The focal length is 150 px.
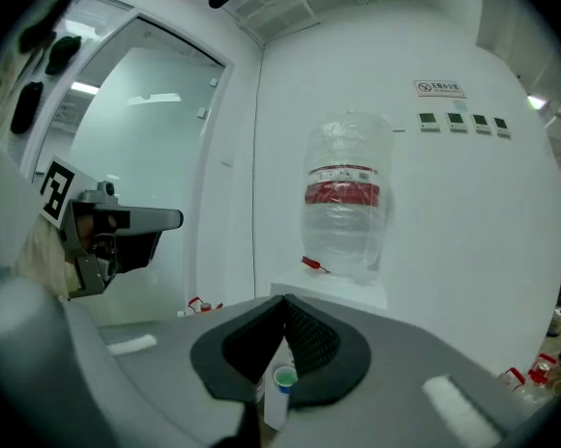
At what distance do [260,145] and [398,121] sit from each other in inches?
30.81

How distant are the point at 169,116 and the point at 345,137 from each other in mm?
1070

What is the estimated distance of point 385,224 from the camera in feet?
1.584

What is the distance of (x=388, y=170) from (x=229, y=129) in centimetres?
108.5

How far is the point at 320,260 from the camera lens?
0.393 meters

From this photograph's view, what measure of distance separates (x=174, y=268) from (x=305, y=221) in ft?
2.901

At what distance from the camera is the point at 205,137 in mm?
846

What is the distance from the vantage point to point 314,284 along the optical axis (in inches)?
14.27

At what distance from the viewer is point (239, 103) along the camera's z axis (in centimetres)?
98.9

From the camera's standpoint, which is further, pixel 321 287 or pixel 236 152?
pixel 236 152

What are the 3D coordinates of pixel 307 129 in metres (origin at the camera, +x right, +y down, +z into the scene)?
(0.141, -0.509, 0.698)

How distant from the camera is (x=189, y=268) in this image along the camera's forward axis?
0.826m

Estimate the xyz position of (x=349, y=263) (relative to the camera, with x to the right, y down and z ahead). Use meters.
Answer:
(0.179, 0.102, 0.350)

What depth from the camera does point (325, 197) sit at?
36.9 centimetres

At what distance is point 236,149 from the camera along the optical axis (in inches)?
40.47

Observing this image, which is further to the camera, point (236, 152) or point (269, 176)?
point (236, 152)

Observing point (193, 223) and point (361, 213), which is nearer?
point (361, 213)
